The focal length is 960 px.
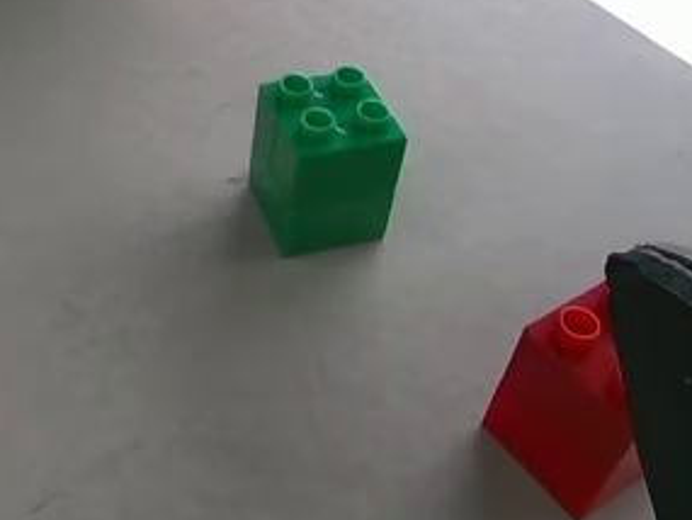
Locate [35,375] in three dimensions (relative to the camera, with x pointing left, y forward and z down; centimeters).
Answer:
(7.5, 22.4, 2.8)

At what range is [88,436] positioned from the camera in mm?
216

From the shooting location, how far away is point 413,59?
0.334 m

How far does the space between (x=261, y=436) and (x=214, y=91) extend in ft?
0.420

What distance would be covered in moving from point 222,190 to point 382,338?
2.59 inches

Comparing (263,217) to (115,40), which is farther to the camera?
(115,40)

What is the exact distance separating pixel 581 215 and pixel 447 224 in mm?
41

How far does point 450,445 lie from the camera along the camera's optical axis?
231 millimetres

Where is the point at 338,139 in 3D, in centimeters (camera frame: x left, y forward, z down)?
(0.2, 24.6, -3.1)

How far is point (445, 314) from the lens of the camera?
10.15 inches

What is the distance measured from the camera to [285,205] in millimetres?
254

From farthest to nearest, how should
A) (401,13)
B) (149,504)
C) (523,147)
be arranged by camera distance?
1. (401,13)
2. (523,147)
3. (149,504)

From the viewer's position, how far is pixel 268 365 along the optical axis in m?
0.238

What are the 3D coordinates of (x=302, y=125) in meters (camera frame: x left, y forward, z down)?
(0.011, 0.240, -0.034)

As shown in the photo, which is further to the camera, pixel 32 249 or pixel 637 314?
pixel 32 249

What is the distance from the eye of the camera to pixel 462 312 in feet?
0.851

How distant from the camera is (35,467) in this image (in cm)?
20.9

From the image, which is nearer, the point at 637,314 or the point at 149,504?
the point at 637,314

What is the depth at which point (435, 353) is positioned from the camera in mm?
249

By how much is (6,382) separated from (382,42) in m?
0.182

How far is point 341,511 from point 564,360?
0.189 feet

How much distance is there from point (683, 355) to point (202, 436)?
0.490 feet

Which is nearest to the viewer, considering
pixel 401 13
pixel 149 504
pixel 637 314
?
pixel 637 314
